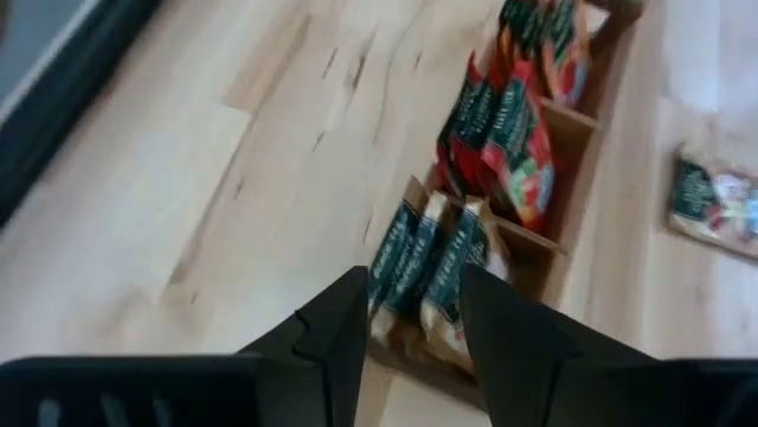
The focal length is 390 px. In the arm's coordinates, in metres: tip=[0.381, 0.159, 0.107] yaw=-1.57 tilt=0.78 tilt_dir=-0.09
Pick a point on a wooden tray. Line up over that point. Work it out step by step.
Wooden tray: pixel (557, 242)
Where the gripper would land: (399, 312)
Offset right in the picture ≈ 0.079 m
Offset up in the picture ≈ 0.037 m
Picture right, in the arm's axes = (cos(yaw), sin(yaw)) = (cos(-1.57), sin(-1.57)) = (0.001, -1.000)
Picture up, in the arm's axes = (-sin(yaw), cos(yaw)) = (1.000, 0.001)
Move = offset right · picture right + offset up · picture up = 0.079 · (0.001, -1.000) + 0.037 · (1.000, 0.001) = (0.037, -0.079) m
Goal = tip + move = (0.381, 0.159) + (0.037, -0.079) = (0.418, 0.080) m
Distance to move = √(0.037² + (-0.079)²) = 0.087 m
Lined up already (within 0.02 m)? 0.087 ≥ 0.02, so no
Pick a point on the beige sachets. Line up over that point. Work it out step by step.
Beige sachets: pixel (432, 279)
Where the gripper would land: (399, 312)
Offset right in the picture ≈ 0.013 m
Offset up in the picture ≈ 0.013 m
Picture right, in the arm's axes = (cos(yaw), sin(yaw)) = (cos(-1.57), sin(-1.57)) = (0.001, -1.000)
Picture up, in the arm's axes = (-sin(yaw), cos(yaw)) = (1.000, 0.001)
Move = offset right · picture right + offset up · picture up = 0.013 · (0.001, -1.000) + 0.013 · (1.000, 0.001) = (0.013, -0.013) m
Goal = tip + move = (0.381, 0.159) + (0.013, -0.013) = (0.394, 0.146) m
Distance to move = √(0.013² + (-0.013)²) = 0.018 m
Lined up already (within 0.02 m)? 0.018 < 0.02, so yes
